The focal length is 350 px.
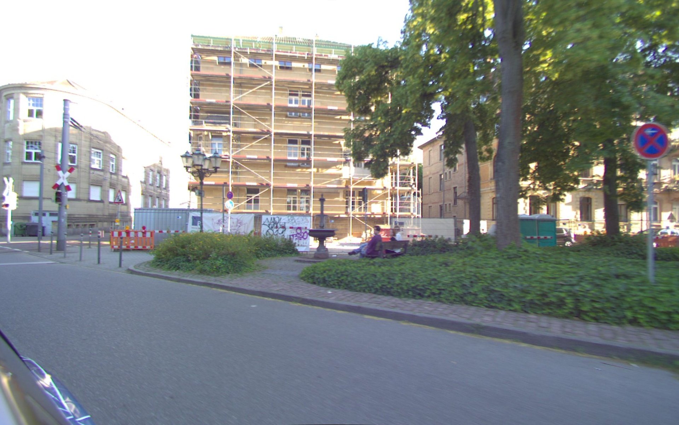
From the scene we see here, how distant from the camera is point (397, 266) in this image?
25.9ft

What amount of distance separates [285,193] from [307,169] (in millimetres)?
2573

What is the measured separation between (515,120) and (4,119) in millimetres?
51413

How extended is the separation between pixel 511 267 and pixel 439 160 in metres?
43.1

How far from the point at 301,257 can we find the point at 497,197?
8.04m

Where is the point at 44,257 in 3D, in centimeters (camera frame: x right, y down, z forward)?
(-1256, 195, 1530)

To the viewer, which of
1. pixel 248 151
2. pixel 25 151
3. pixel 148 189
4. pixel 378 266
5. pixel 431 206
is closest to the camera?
pixel 378 266

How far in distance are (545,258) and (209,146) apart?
25.0 m

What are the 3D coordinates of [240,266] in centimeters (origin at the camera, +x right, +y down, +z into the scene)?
(-264, 151, 995)

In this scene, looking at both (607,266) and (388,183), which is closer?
(607,266)

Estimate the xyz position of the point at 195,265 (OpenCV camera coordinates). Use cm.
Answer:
(-380, 145, 964)

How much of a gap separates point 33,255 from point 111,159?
34.2 meters

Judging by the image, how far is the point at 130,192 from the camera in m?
50.2

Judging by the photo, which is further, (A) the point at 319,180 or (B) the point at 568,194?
(A) the point at 319,180

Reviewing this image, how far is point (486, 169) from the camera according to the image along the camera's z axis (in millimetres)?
35673

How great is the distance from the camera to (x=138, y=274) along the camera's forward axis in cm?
1012

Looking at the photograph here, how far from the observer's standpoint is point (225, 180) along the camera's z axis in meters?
27.5

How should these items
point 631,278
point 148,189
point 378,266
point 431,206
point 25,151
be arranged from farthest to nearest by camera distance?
1. point 148,189
2. point 431,206
3. point 25,151
4. point 378,266
5. point 631,278

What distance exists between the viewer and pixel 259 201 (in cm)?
3323

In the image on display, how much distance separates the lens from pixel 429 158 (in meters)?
51.3

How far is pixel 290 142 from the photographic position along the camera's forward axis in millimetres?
30386

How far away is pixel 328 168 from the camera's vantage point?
28999 millimetres

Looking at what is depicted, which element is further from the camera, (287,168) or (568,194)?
(287,168)
